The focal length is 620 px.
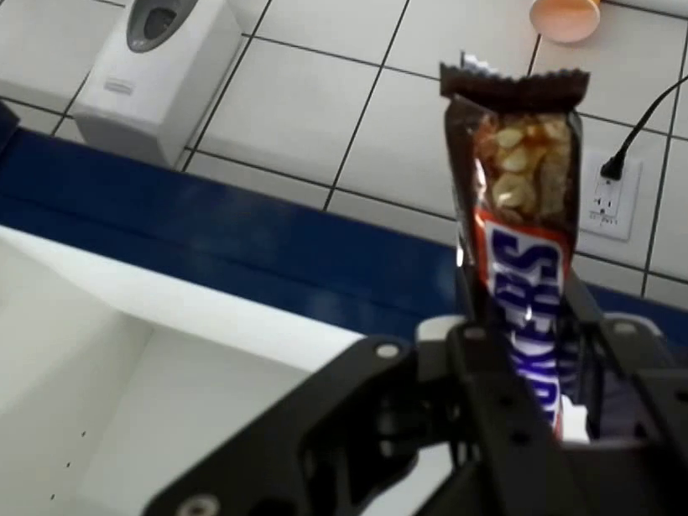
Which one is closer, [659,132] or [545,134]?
[545,134]

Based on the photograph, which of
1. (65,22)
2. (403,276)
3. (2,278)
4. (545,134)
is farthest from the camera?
(65,22)

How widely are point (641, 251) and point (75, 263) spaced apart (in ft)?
2.04

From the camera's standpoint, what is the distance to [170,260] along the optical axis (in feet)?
1.37

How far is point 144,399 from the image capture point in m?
0.72

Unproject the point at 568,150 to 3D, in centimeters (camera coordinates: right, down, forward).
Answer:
(5.2, -2.5, 13.8)

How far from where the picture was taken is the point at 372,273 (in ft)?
1.31

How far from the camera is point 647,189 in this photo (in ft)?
2.50

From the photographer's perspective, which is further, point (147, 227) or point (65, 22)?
point (65, 22)

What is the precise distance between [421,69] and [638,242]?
38.1 cm

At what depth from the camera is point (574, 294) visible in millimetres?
143

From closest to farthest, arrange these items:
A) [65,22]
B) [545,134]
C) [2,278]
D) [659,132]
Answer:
[545,134], [2,278], [659,132], [65,22]

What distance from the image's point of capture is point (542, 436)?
3.46 inches

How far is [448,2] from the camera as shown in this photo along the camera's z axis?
2.970 feet

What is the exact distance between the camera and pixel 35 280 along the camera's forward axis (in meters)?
0.56

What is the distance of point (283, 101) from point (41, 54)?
38.8cm

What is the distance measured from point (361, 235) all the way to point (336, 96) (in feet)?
1.67

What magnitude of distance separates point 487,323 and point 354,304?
0.26m

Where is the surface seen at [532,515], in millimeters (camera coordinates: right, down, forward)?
(22, 30, 71)

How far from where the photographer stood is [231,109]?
882 mm

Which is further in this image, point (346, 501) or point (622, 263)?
point (622, 263)

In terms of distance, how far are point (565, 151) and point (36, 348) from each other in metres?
0.55

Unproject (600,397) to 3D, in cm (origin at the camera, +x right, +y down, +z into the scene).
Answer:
(5.4, 2.9, 12.5)
